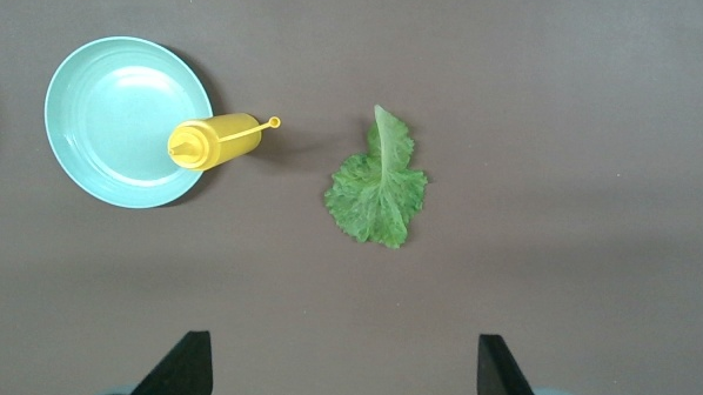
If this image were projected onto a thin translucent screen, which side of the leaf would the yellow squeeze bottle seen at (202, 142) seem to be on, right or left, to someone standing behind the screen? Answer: Right.
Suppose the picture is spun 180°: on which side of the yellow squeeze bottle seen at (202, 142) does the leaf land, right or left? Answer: Left.
